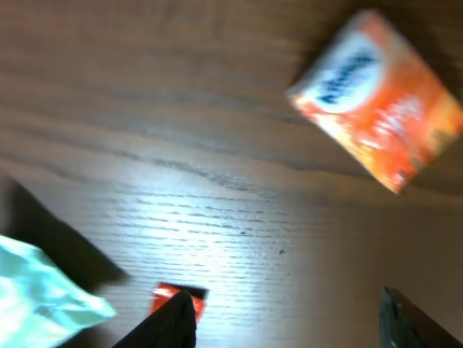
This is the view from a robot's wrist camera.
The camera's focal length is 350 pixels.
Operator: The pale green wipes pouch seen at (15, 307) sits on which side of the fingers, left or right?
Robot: Left
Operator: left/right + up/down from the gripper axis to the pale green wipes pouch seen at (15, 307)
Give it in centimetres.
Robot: 14.8 centimetres to the left and 6.7 centimetres down
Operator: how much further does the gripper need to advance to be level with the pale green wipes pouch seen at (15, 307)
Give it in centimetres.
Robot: 7.5 centimetres
